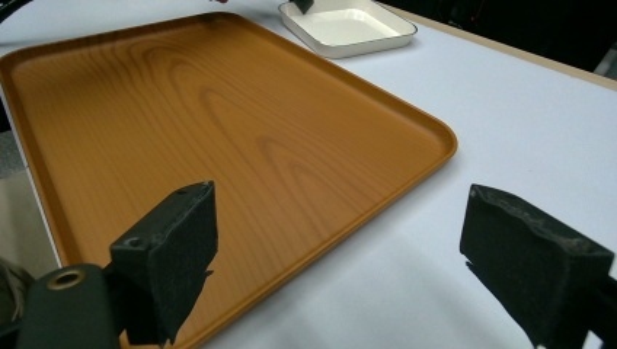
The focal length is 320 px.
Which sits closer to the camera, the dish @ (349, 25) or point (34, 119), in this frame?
point (34, 119)

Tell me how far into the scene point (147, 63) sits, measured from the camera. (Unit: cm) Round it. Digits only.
34

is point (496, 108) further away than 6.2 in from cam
Yes.

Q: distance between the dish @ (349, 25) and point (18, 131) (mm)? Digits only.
391

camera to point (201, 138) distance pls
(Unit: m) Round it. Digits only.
0.25

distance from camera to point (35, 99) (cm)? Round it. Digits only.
28

